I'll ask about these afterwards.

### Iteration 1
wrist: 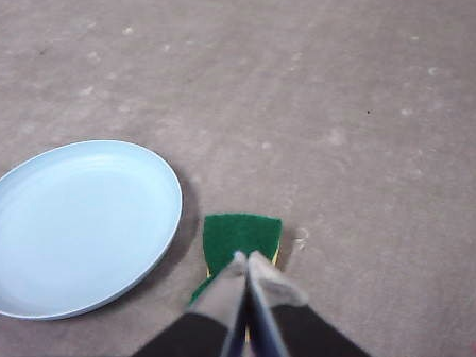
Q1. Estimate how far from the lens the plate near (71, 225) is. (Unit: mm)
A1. 454


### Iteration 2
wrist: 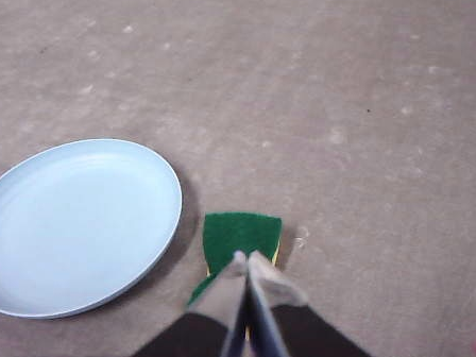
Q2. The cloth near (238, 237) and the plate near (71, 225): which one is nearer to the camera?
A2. cloth

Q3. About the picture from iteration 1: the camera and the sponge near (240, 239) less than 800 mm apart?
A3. Yes.

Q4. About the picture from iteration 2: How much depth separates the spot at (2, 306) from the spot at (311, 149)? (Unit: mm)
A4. 106

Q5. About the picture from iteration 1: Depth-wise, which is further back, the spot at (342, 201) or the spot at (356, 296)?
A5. spot at (342, 201)

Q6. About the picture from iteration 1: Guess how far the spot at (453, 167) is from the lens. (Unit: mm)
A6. 461

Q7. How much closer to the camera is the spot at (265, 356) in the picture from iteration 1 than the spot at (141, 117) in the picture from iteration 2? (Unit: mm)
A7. 464

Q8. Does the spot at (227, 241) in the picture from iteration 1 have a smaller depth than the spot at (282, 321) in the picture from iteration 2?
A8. No.

